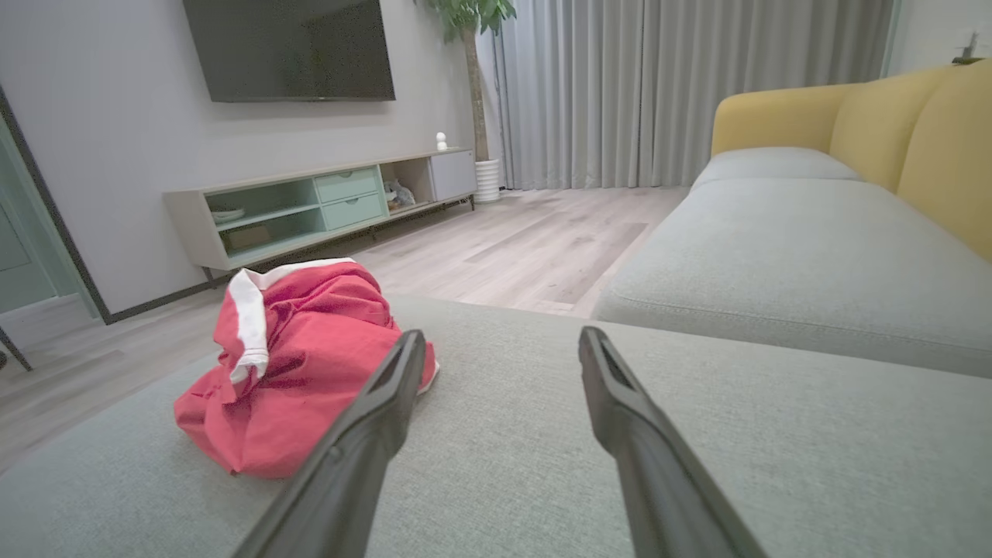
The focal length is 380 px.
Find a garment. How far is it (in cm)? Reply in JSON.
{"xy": [303, 357], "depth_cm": 28.1}
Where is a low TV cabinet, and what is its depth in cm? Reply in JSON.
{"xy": [325, 202], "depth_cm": 203.3}
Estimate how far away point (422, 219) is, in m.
2.985
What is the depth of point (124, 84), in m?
1.504
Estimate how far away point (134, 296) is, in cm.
166.9
